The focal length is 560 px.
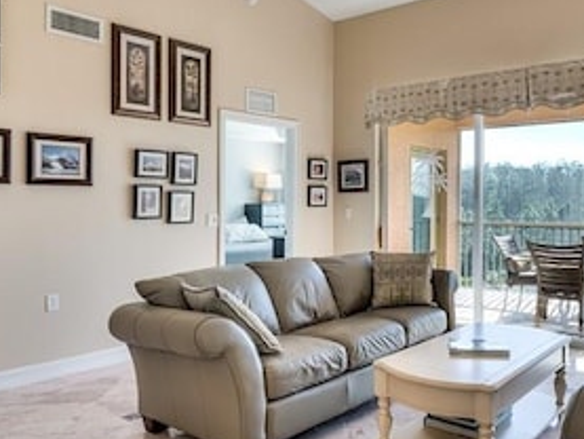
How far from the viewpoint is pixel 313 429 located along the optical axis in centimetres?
317

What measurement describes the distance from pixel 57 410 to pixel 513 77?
4.25 metres

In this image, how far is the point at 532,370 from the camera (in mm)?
2696

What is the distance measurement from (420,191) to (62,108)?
3.54 meters

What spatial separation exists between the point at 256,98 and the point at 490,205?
2540 millimetres

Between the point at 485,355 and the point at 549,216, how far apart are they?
8.78 ft

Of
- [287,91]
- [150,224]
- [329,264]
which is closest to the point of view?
[329,264]

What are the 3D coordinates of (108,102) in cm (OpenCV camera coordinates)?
(-137, -92, 468)

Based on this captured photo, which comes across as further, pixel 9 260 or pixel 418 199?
pixel 418 199

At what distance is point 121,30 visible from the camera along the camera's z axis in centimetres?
469

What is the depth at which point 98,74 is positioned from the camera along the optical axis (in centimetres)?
462

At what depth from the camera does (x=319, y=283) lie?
12.9ft

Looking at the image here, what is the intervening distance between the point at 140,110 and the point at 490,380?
3571mm

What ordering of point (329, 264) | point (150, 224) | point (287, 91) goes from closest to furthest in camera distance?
1. point (329, 264)
2. point (150, 224)
3. point (287, 91)

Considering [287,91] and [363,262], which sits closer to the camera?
[363,262]

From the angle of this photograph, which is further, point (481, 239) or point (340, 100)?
point (340, 100)

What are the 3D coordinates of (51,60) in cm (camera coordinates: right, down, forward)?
(-167, -116, 441)

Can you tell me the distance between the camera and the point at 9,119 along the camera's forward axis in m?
4.26

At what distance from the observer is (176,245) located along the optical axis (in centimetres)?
510

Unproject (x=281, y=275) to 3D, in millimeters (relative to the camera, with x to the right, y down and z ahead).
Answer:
(-33, 368, 3782)

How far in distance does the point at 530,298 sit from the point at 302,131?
298 cm

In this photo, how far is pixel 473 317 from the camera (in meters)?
5.45

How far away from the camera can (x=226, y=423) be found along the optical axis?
108 inches
